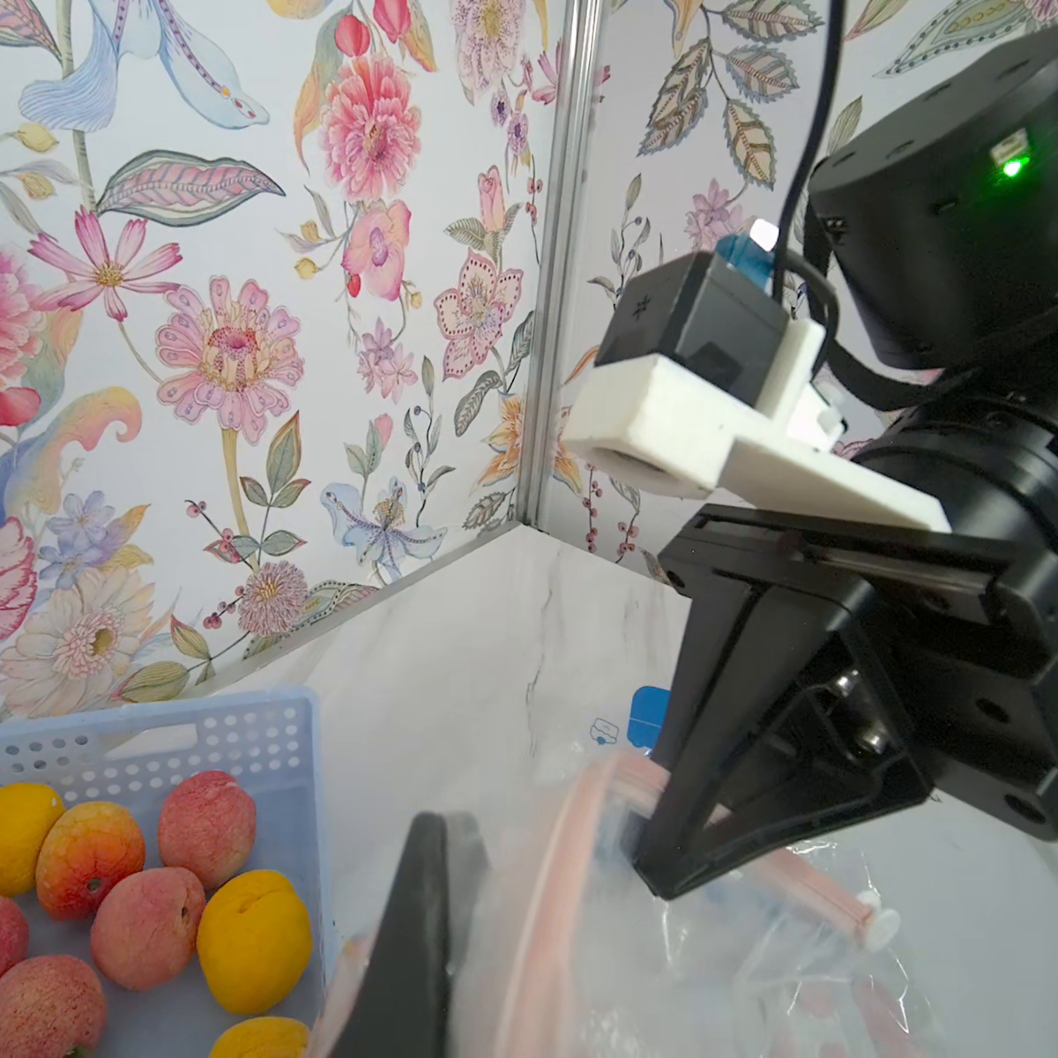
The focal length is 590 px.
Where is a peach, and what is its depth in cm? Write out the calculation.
Location: (206, 828)
Opposite edges: (167, 800), (250, 853)
Size in pixels = √((250 − 167)² + (853 − 800)²) = 98 px
Real size ≈ 6.6 cm
Distance = focal length × real size / size in pixels = 590 × 6.6 / 98 = 39.7 cm
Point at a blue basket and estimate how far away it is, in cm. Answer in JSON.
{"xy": [118, 755], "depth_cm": 44.2}
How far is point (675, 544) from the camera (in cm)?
19.5
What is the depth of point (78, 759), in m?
0.437
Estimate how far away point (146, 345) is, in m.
0.502
